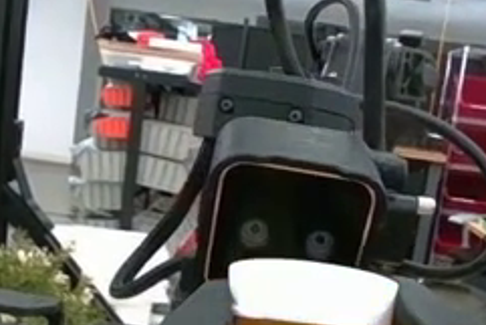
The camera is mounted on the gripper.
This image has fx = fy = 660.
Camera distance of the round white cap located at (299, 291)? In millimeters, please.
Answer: about 98 millimeters
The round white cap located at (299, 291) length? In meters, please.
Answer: about 0.025 meters
